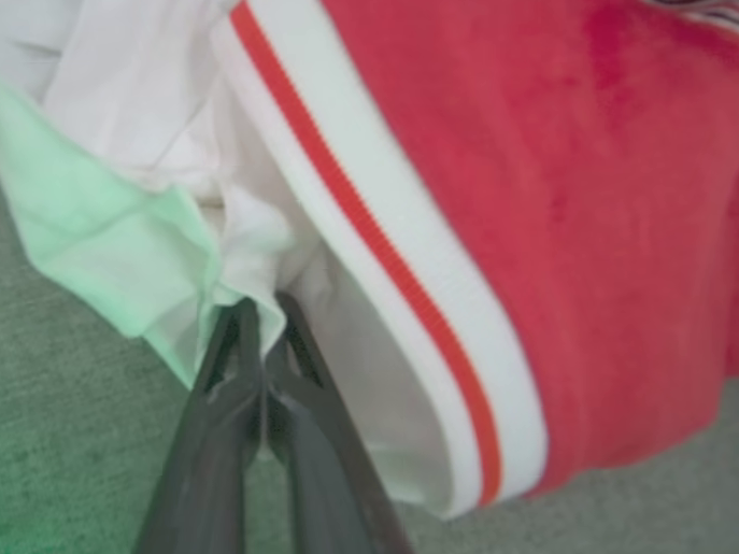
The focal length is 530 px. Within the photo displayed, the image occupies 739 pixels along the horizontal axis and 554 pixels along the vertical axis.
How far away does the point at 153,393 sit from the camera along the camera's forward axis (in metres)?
0.090

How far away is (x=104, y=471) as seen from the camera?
86mm

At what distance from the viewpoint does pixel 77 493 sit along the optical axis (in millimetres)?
83

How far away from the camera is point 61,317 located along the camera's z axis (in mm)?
82

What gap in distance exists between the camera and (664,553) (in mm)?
152

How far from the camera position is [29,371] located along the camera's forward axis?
0.079 metres

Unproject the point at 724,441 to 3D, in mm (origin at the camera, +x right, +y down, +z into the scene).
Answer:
(94, 44, 162)

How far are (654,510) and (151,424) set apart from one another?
13.0 centimetres

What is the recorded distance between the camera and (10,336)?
0.078 metres

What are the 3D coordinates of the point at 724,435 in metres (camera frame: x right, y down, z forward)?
(0.094, 0.042, 0.163)

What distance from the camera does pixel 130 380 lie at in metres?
0.088

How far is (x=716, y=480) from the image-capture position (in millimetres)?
160

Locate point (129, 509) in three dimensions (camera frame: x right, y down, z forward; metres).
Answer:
(-0.042, 0.041, 0.088)
